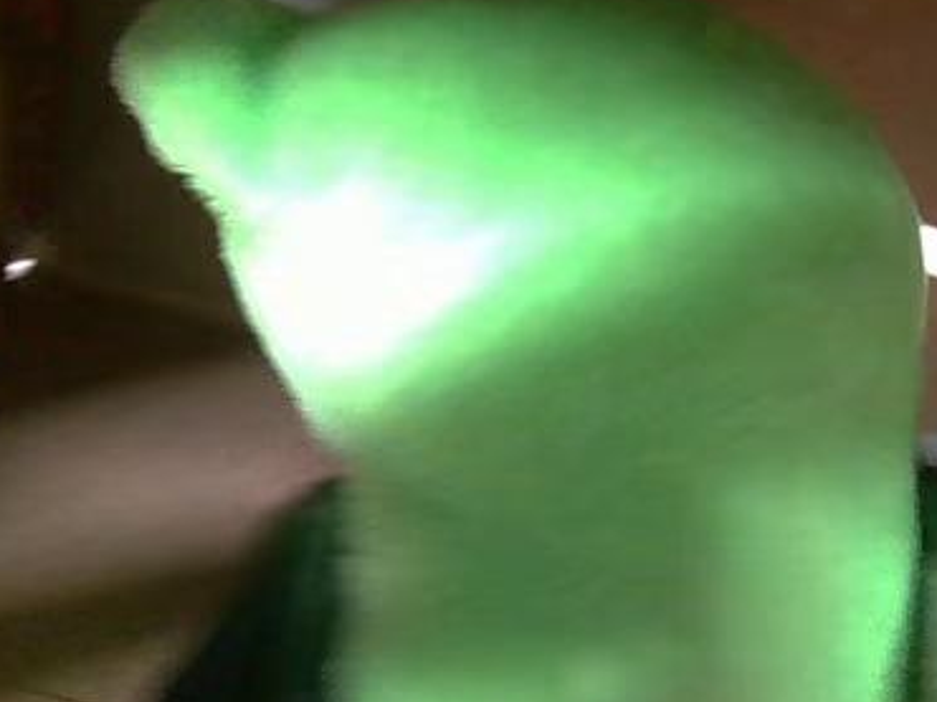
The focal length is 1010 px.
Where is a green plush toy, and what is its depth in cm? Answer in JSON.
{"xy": [593, 459], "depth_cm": 7.2}
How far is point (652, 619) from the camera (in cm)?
7.2
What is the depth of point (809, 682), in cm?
7.5
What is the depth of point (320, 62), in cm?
7.4
